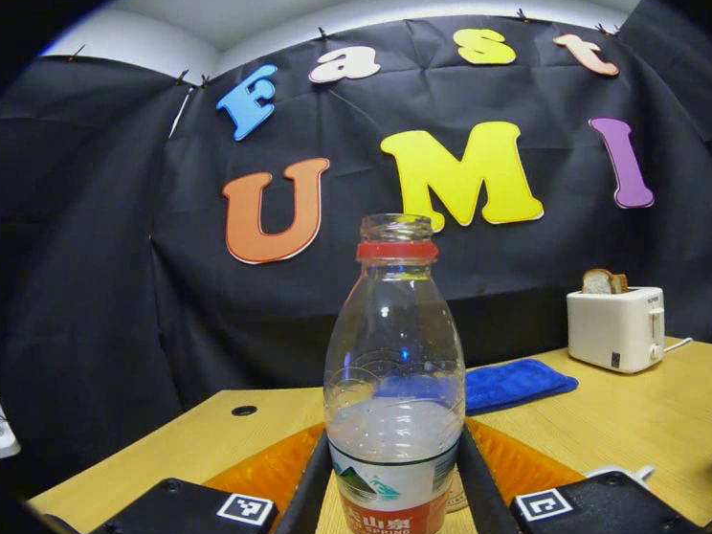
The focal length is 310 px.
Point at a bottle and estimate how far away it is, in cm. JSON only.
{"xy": [392, 380], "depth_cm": 9.6}
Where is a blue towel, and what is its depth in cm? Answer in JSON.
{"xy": [507, 385], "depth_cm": 43.4}
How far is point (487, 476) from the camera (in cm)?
8.3
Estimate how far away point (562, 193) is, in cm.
58.2
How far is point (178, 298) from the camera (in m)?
0.65
